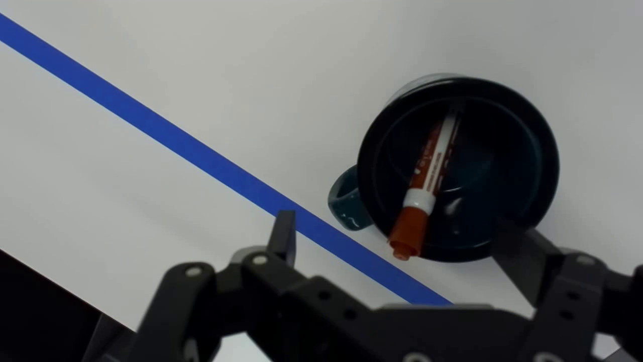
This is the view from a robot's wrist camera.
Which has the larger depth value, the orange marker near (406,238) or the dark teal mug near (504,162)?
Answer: the dark teal mug
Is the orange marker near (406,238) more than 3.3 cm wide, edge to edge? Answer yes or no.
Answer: no
